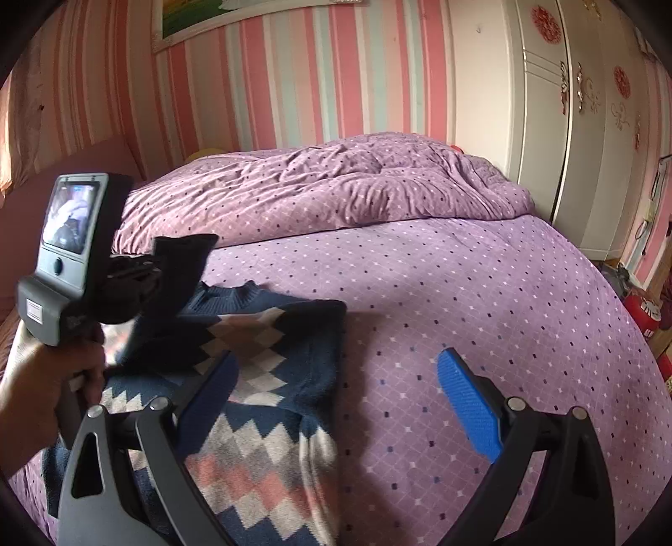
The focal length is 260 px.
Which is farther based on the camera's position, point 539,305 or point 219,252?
point 219,252

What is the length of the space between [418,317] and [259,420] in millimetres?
298

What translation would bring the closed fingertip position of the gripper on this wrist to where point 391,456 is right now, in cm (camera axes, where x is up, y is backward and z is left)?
(-17.6, -11.7, -6.4)

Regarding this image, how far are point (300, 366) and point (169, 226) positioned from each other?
23.61 inches

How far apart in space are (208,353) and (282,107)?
141.2cm

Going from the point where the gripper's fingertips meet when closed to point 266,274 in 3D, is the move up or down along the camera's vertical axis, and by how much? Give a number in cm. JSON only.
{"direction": "up", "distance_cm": 4.0}

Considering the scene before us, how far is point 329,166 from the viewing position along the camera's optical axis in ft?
2.50

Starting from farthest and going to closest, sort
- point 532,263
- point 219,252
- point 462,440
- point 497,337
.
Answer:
point 219,252 → point 532,263 → point 497,337 → point 462,440

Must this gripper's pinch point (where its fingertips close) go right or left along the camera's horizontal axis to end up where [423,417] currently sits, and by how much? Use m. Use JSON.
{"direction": "right", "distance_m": 0.110}

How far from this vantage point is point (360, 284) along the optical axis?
50.3cm

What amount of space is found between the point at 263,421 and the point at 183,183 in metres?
0.79

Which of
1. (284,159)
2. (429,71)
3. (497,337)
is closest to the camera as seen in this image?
(497,337)

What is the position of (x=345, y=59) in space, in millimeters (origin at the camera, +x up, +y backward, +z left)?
(1212, -1072, -51)

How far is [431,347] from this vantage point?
36.8 cm

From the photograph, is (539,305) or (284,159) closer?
(539,305)

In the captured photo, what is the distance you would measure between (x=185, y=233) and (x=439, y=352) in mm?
695

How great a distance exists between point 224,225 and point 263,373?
0.45 meters

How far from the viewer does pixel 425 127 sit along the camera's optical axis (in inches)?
51.49

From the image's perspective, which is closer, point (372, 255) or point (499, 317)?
point (499, 317)

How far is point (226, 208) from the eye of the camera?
0.66 metres

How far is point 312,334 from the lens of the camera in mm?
374

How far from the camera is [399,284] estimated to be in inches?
19.34

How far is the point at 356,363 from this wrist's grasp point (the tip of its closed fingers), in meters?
0.26

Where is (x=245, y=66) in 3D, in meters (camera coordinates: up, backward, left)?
(1.218, -1.067, 0.531)

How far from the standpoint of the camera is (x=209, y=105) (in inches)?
47.00

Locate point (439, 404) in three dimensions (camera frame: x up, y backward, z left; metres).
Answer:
(-0.169, -0.293, -0.137)

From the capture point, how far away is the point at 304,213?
2.140ft
